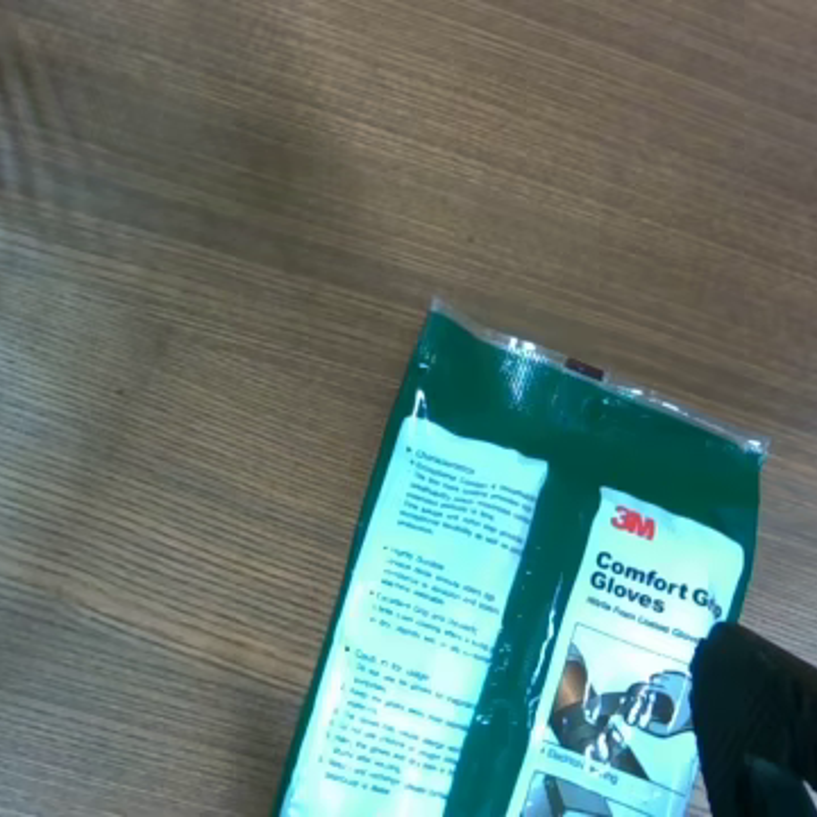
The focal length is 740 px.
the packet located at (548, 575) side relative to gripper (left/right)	right
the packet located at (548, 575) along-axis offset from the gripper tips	121 mm
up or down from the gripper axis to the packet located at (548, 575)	down
